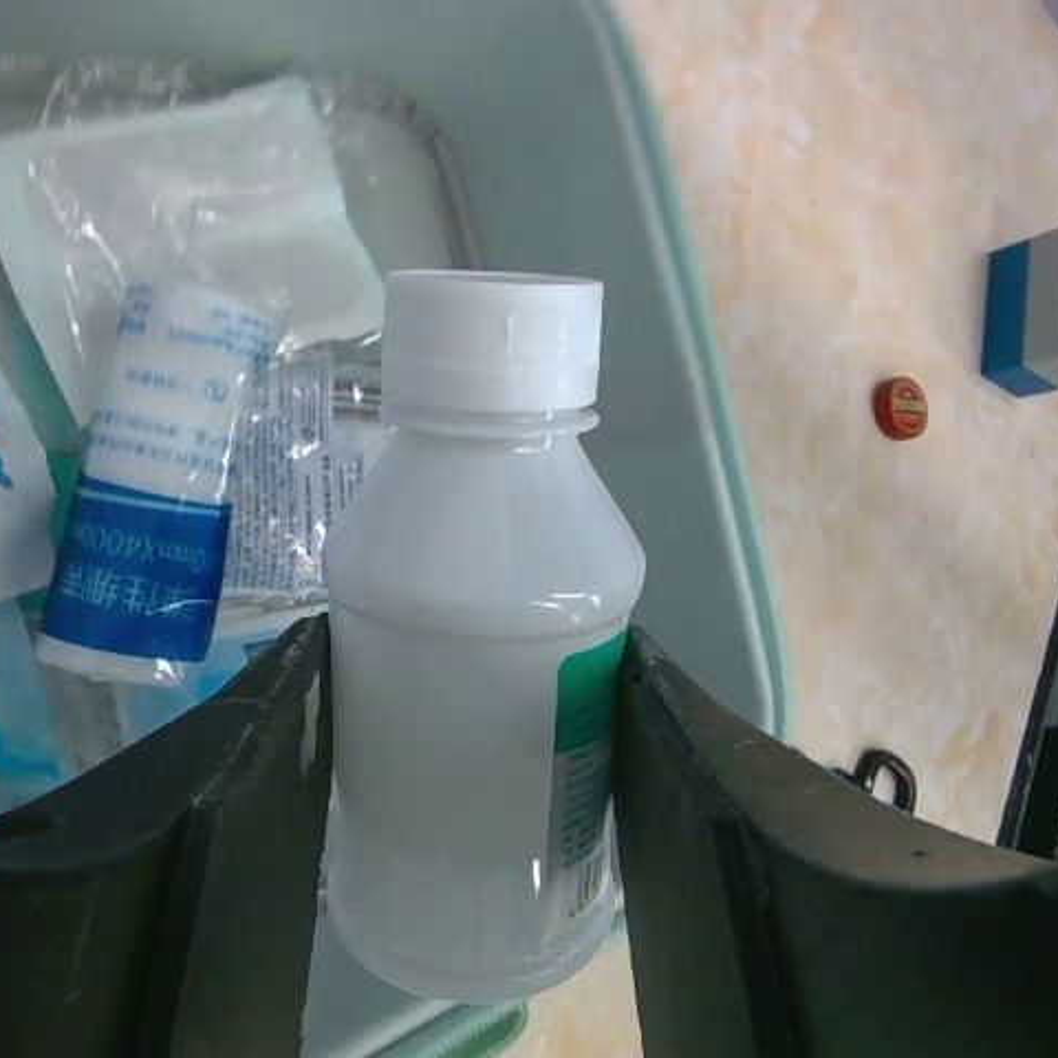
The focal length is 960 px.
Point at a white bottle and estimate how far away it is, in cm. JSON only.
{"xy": [481, 556], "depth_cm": 11.4}
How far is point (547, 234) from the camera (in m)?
0.26
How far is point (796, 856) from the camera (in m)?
0.07
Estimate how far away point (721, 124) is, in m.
0.36
